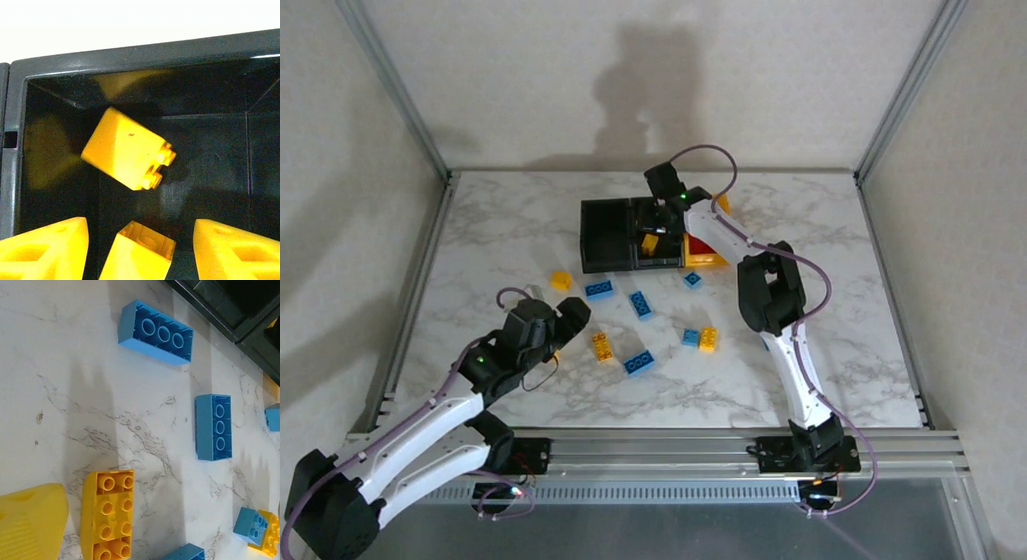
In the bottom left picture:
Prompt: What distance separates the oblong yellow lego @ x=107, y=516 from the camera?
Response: Maybe 19.0 centimetres.

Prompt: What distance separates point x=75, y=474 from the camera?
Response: Maybe 19.8 centimetres.

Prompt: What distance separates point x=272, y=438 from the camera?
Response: Maybe 36.2 centimetres.

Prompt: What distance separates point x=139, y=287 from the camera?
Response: Maybe 23.3 centimetres.

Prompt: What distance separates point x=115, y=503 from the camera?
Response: Maybe 19.4 centimetres.

